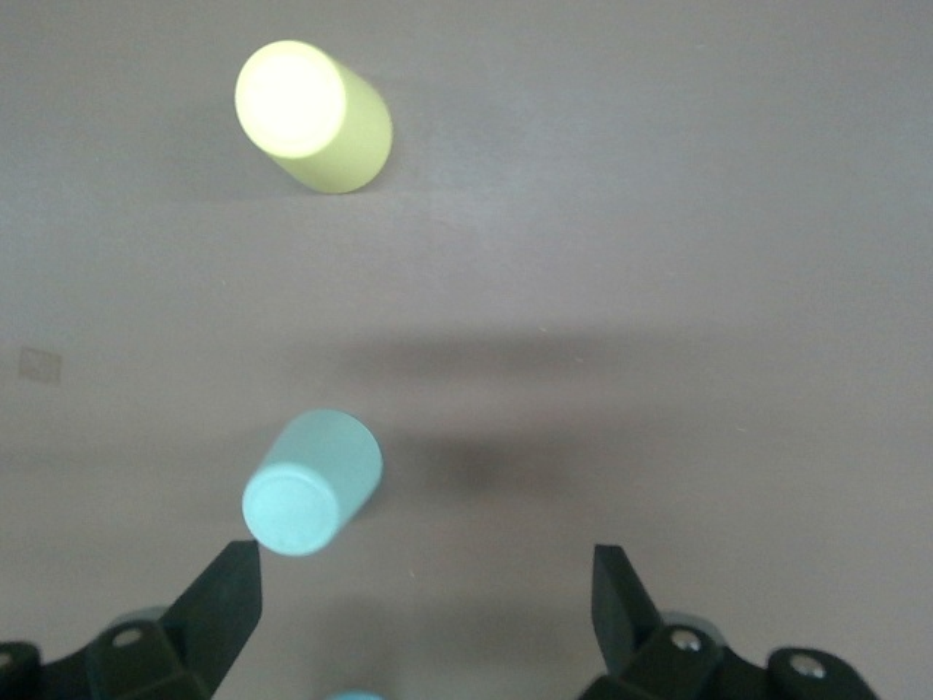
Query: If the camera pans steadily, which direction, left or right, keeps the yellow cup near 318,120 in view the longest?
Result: left
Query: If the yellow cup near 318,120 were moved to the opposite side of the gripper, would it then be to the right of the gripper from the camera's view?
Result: yes
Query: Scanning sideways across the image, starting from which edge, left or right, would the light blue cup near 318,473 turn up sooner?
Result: left
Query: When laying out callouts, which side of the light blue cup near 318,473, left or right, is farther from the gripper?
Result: left
